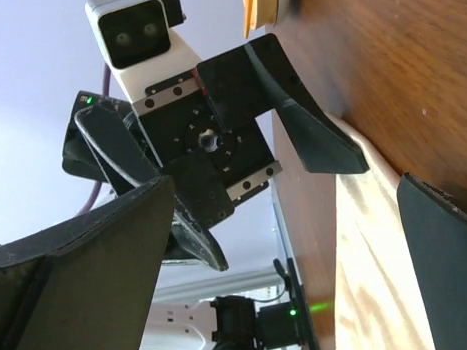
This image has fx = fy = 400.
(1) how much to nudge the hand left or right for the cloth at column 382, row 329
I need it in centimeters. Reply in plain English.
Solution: Lining my fingers up with the cloth at column 382, row 329 takes a sideways move of 6 cm to the right.
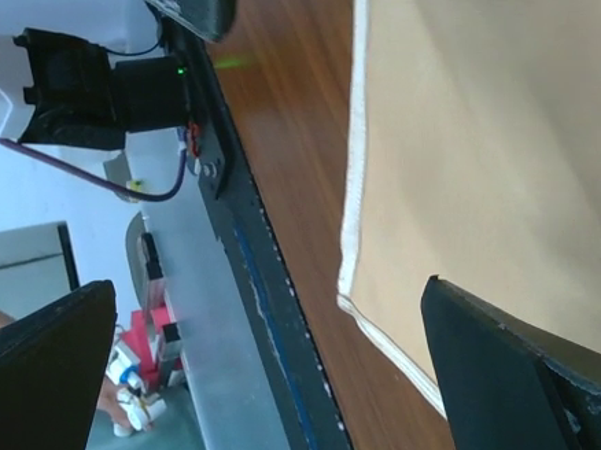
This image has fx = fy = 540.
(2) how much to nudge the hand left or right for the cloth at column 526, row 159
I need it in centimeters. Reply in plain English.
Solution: Lining my fingers up with the cloth at column 526, row 159 takes a sideways move of 8 cm to the right.
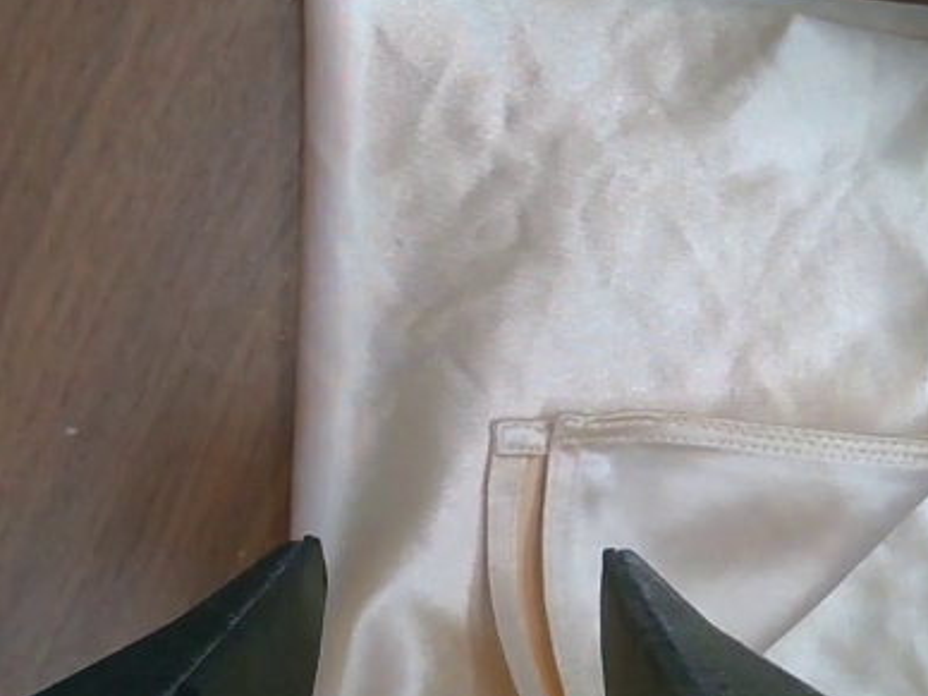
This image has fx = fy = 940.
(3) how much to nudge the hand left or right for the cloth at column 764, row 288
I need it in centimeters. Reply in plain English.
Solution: Lining my fingers up with the cloth at column 764, row 288 takes a sideways move of 8 cm to the right.
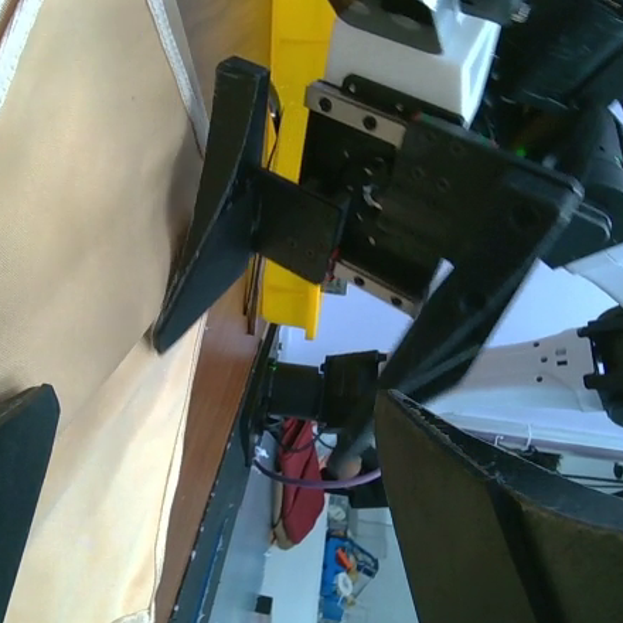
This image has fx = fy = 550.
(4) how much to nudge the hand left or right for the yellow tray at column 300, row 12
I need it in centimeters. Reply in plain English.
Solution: Lining my fingers up with the yellow tray at column 300, row 12 takes a sideways move of 6 cm to the right.
